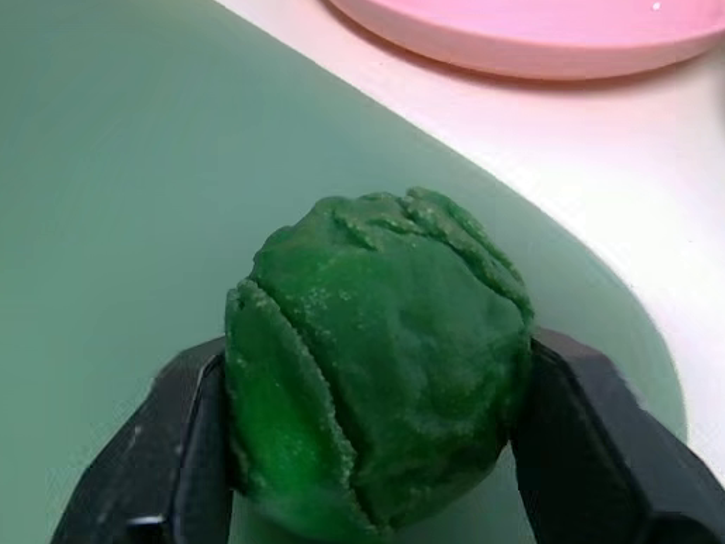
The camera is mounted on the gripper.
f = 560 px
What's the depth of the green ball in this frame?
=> 7.0 centimetres
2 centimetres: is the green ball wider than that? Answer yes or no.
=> Yes
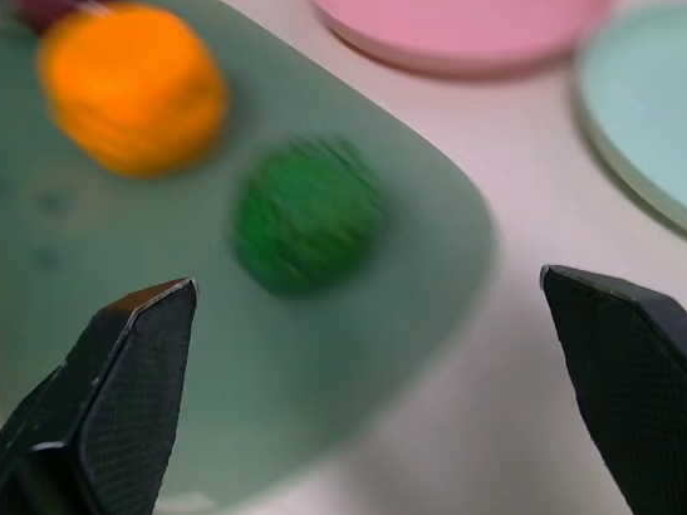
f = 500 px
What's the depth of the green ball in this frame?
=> 16.7 centimetres
